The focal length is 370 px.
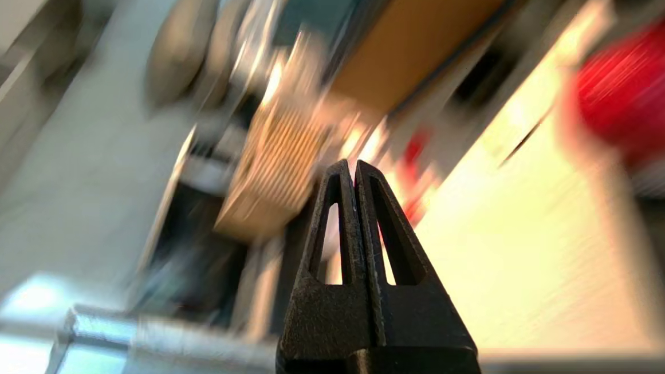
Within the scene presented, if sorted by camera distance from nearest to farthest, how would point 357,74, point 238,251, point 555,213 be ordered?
point 555,213, point 357,74, point 238,251

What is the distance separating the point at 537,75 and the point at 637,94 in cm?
18.4

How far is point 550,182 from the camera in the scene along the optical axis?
0.345m

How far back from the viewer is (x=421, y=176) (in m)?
0.514

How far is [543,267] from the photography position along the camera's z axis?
12.70 inches

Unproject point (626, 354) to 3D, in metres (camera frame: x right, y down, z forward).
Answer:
(0.196, 0.112, 0.253)

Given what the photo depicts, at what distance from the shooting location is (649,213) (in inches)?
10.37

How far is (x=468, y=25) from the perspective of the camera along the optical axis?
0.483 meters

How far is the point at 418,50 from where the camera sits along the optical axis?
1.688 ft

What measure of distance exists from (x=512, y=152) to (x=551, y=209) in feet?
0.270

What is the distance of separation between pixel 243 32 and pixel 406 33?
3.763 feet

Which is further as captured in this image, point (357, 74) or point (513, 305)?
point (357, 74)

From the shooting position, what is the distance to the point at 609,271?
278 mm

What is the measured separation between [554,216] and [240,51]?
1367 mm

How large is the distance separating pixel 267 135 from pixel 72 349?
524 mm

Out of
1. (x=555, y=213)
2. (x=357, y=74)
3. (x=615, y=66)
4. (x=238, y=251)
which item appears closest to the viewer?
(x=615, y=66)

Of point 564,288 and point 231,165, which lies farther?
point 231,165

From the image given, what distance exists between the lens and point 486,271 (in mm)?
373

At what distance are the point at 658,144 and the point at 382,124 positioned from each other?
0.423 m

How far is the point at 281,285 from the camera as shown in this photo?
83.2cm

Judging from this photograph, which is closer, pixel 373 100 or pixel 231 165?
pixel 373 100

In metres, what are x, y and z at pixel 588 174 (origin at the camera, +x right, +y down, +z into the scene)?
(0.213, -0.010, 0.314)

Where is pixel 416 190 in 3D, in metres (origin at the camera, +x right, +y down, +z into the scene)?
(0.114, 0.004, 0.514)
